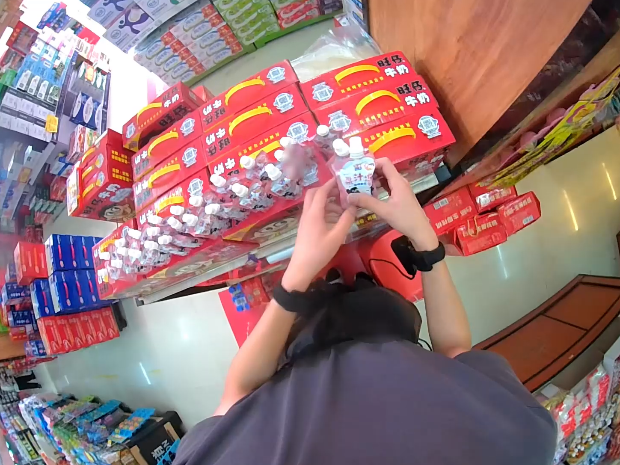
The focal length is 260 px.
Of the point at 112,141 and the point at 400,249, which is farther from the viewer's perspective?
the point at 112,141

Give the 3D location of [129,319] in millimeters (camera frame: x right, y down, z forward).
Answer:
(-3065, 1492, 3511)

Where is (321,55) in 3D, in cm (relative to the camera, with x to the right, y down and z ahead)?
(3.4, -55.9, 69.6)

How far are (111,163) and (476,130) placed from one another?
3.258 ft

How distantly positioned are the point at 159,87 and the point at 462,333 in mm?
2860

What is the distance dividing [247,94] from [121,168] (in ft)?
1.60

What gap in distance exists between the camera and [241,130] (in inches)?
22.44

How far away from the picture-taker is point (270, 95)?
1.843ft

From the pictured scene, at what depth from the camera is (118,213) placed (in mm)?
812

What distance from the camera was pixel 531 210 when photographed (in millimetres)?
988

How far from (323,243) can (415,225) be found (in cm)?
14.3

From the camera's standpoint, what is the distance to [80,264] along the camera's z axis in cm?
142.5

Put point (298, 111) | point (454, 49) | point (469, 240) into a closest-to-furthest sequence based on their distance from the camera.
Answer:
1. point (454, 49)
2. point (298, 111)
3. point (469, 240)

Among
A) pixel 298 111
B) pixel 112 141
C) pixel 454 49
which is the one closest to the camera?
pixel 454 49

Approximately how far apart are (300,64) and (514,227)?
3.933 feet

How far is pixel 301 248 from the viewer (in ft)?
1.26

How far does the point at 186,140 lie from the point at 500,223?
53.15 inches

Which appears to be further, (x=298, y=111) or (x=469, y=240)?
(x=469, y=240)

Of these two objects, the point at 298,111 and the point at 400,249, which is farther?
the point at 298,111

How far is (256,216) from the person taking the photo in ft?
1.78

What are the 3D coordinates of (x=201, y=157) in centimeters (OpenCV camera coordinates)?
(-27.0, -18.5, 59.3)

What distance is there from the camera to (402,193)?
1.237 feet

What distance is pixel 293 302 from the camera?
382 millimetres
